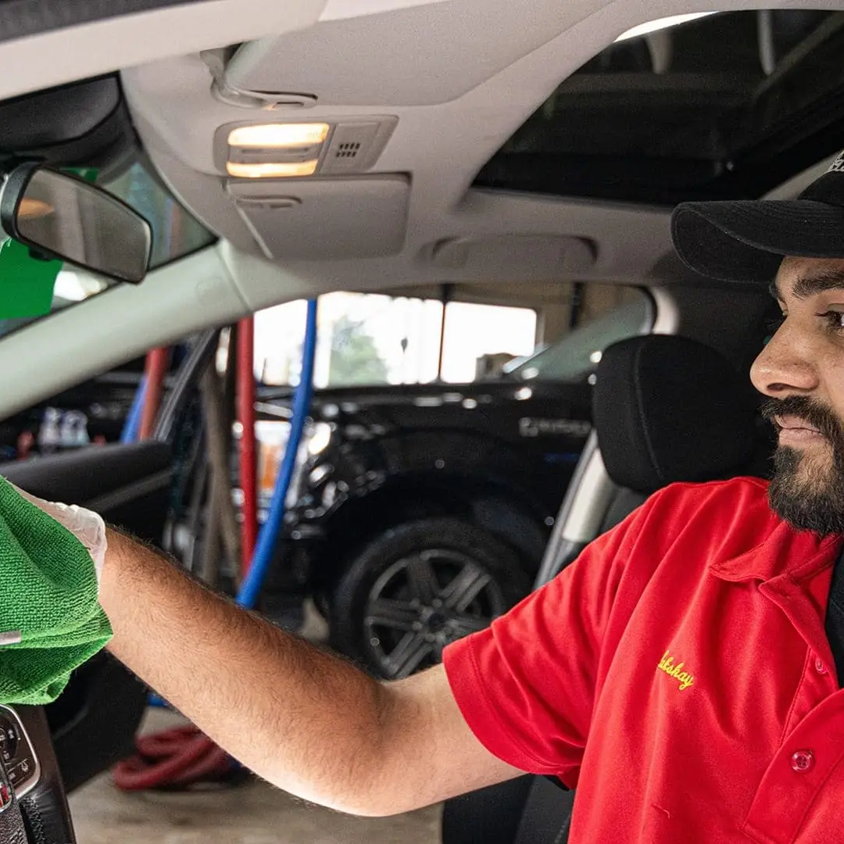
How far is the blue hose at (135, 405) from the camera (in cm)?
422.7
